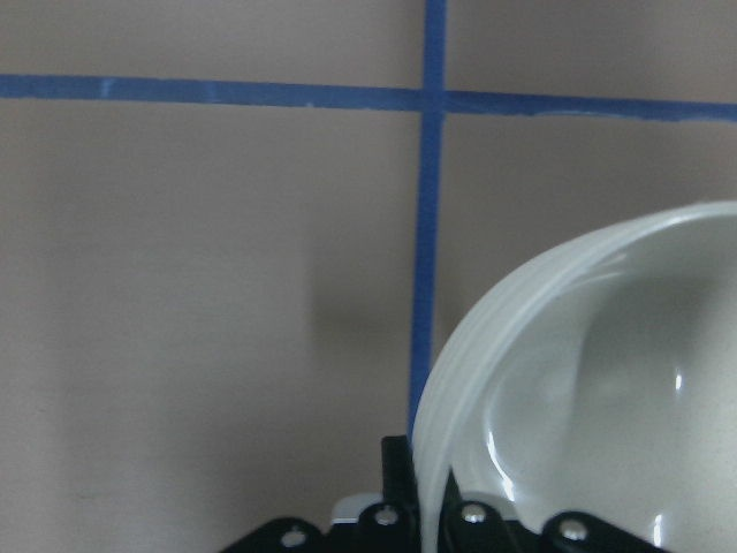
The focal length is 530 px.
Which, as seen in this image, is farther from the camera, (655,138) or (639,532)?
(655,138)

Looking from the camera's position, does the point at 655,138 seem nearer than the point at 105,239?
No

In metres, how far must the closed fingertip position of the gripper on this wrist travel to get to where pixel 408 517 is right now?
0.048

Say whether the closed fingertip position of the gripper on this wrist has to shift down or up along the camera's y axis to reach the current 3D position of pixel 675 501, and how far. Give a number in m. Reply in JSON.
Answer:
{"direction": "down", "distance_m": 0.021}

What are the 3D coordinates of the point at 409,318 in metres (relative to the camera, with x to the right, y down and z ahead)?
(0.018, 0.018, 0.248)

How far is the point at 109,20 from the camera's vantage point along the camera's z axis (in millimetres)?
224

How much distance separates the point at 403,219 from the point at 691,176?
0.474ft

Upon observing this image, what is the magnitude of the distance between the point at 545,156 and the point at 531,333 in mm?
104

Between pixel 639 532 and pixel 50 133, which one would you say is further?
pixel 50 133

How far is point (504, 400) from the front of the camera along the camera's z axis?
18.9 cm

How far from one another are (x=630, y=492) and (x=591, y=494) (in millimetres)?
14

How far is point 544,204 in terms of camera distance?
9.94 inches

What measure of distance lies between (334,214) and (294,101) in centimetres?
5.2

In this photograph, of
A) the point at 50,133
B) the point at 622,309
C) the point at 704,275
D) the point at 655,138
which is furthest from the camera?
the point at 655,138

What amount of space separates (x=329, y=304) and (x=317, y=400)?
0.044 m

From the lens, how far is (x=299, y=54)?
0.769 ft

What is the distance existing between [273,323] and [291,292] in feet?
0.053

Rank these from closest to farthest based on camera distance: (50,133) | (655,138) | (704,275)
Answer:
(704,275) < (50,133) < (655,138)

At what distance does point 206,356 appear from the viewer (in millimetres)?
238

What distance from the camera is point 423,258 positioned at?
0.247m

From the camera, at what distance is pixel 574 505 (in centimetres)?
19.3

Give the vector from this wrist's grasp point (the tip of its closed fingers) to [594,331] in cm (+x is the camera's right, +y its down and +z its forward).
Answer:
(6.7, -3.9, 2.9)

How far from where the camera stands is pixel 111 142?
227 mm

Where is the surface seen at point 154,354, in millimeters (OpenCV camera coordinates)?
(-95, 33, 235)

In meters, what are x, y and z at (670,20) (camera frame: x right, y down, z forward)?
(0.143, -0.124, 0.254)

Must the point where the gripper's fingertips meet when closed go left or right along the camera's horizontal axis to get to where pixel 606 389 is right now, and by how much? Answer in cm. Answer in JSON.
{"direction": "right", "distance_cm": 7.2}

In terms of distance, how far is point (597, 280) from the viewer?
180 mm
